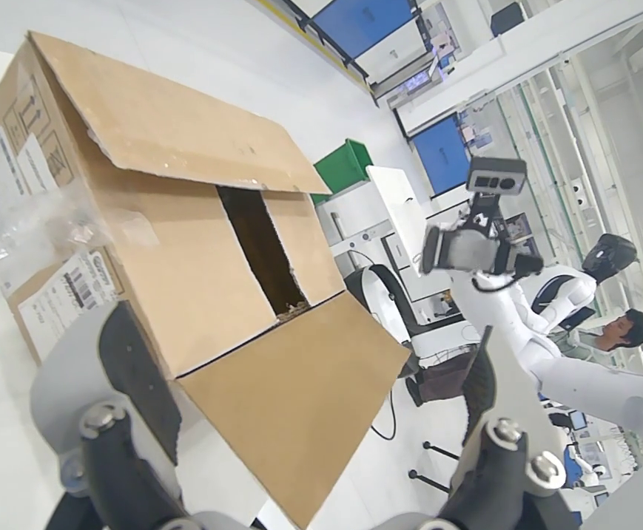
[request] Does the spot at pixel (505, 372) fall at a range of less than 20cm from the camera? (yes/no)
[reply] Yes
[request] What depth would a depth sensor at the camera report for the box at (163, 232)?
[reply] 25cm
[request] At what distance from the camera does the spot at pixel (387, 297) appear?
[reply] 204cm
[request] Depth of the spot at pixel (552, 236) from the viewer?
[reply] 531cm
